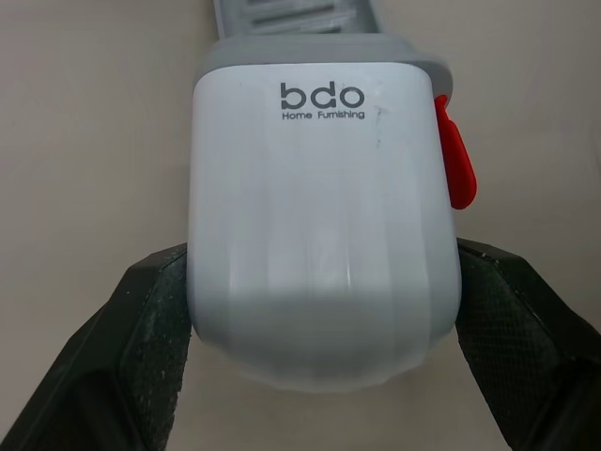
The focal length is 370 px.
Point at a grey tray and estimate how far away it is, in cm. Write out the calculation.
Pixel: (238, 16)
Endpoints: (216, 19), (378, 19)
Size in the image = 378 - 216 = 162 px
Actual size: about 6.1 cm
Depth = focal length * actual size / size in the image = 370 * 6.1 / 162 = 13.9 cm
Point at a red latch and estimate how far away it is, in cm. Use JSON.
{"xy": [462, 182], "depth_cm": 9.7}
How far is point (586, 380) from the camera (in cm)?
5.4
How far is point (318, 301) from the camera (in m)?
0.072
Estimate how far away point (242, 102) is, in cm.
8.5
